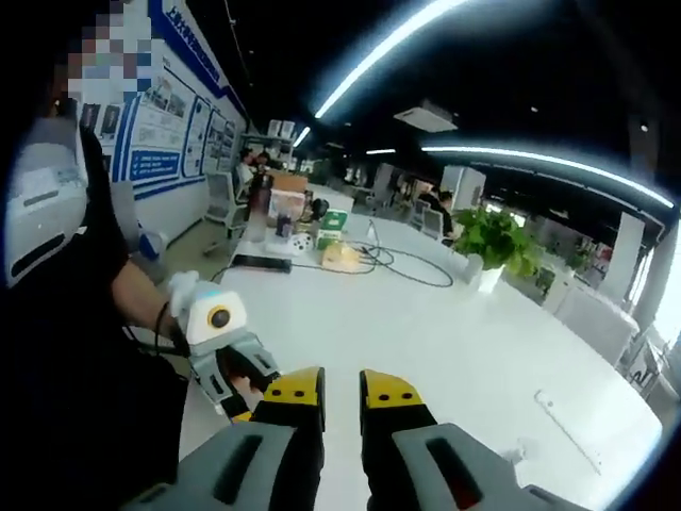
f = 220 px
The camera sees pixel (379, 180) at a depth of 213.6 inches.
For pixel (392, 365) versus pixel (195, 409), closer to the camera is pixel (195, 409).
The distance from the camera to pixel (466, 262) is 46.6 inches.
